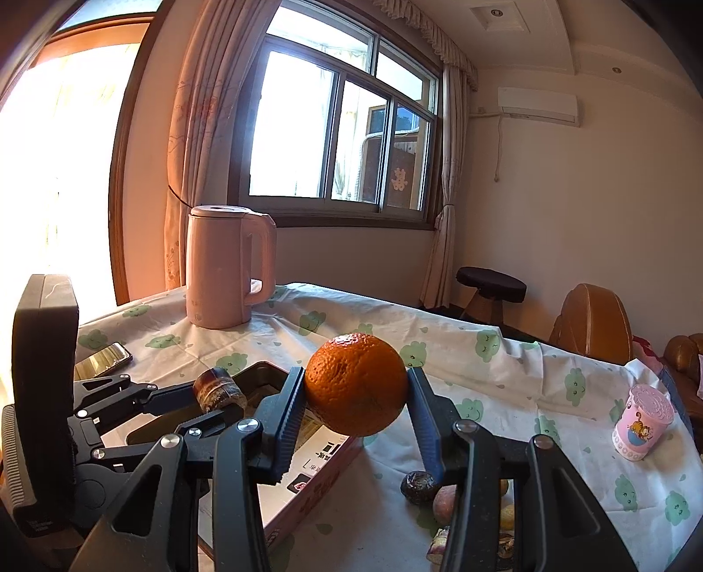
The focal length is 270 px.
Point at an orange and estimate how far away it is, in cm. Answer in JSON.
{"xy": [355, 376], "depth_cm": 9.9}
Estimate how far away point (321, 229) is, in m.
1.459
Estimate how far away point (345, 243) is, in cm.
161.5
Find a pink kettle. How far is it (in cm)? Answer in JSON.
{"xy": [220, 288], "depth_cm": 43.9}
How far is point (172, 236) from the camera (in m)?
0.850
